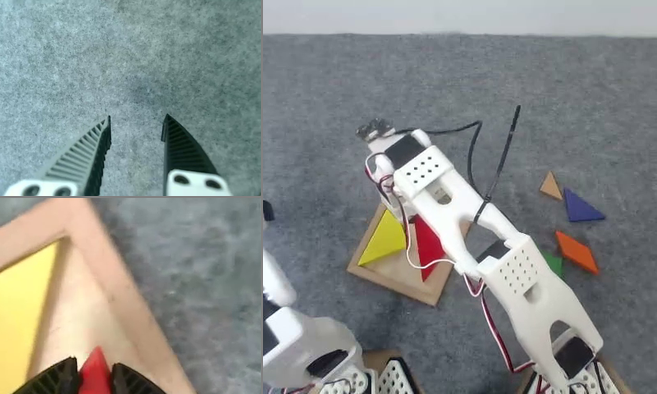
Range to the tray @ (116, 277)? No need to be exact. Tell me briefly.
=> 121 millimeters from the camera.
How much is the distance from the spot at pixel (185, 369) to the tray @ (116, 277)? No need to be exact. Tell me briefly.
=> It's about 47 millimeters.
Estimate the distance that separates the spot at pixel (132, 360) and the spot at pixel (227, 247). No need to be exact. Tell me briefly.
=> approx 53 millimeters
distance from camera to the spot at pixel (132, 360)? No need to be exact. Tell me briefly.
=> It's about 134 millimeters away.
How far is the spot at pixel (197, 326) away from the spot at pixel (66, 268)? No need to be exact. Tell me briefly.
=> roughly 52 millimeters
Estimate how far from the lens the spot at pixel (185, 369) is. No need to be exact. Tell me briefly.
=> 139 millimeters from the camera.
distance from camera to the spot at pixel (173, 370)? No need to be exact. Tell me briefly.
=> Depth: 134 millimeters.
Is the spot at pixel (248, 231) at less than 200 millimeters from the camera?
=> Yes.
